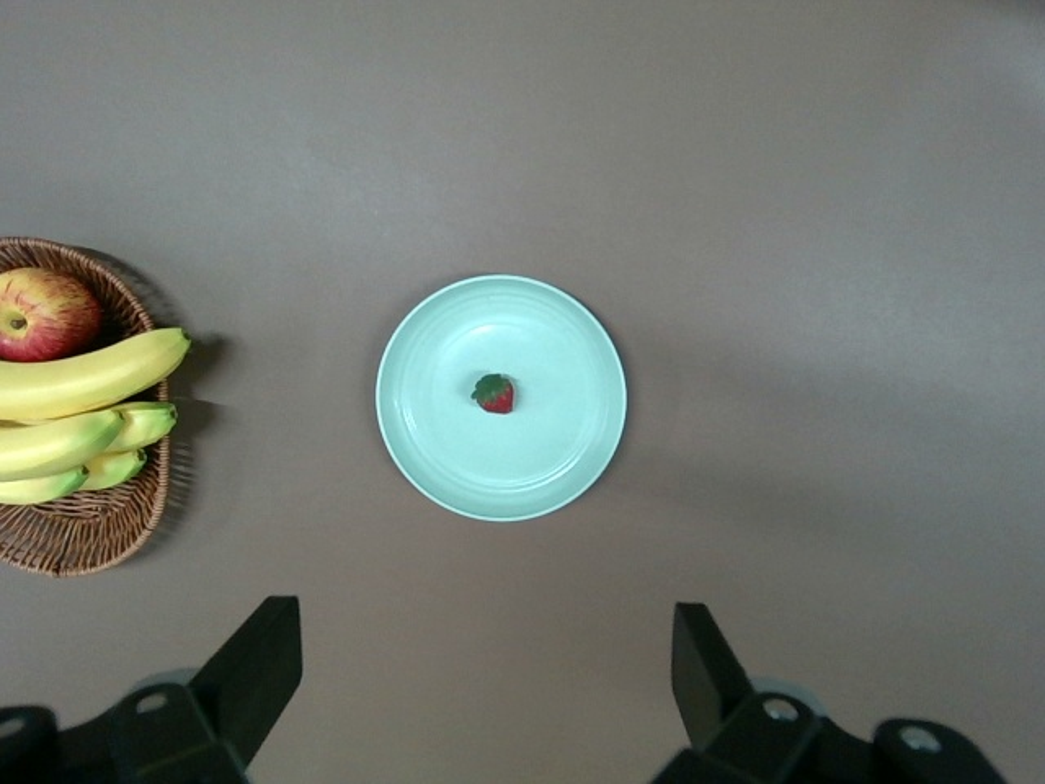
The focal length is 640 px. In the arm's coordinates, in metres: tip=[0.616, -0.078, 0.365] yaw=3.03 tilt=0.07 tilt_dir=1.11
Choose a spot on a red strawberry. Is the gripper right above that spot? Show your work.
Red strawberry: pixel (495, 392)
Where the gripper would land: (525, 408)
Error right in the picture ≈ -0.023 m
Error up in the picture ≈ 0.017 m
Picture right, in the arm's axes = (cos(yaw), sin(yaw)) = (cos(3.03), sin(3.03)) = (-0.994, 0.111)
Picture up, in the arm's axes = (-sin(yaw), cos(yaw)) = (-0.111, -0.994)
Move = error right × picture right + error up × picture up = -0.023 × (-0.994, 0.111) + 0.017 × (-0.111, -0.994) = (0.021, -0.019) m
Target = tip + move = (0.616, -0.078) + (0.021, -0.019) = (0.637, -0.097) m
Length of the move = √(0.021² + (-0.019)²) = 0.028 m
Lined up (within 0.02 m)? 0.028 ≥ 0.02, so no
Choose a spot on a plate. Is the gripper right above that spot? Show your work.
Plate: pixel (520, 464)
Where the gripper would land: (525, 408)
Error right in the picture ≈ -0.006 m
Error up in the picture ≈ -0.047 m
Picture right, in the arm's axes = (cos(yaw), sin(yaw)) = (cos(3.03), sin(3.03)) = (-0.994, 0.111)
Picture up, in the arm's axes = (-sin(yaw), cos(yaw)) = (-0.111, -0.994)
Move = error right × picture right + error up × picture up = -0.006 × (-0.994, 0.111) + (-0.047) × (-0.111, -0.994) = (0.011, 0.046) m
Target = tip + move = (0.616, -0.078) + (0.011, 0.046) = (0.627, -0.032) m
Length of the move = √(0.011² + 0.046²) = 0.047 m
Lined up (within 0.02 m)? 0.047 ≥ 0.02, so no
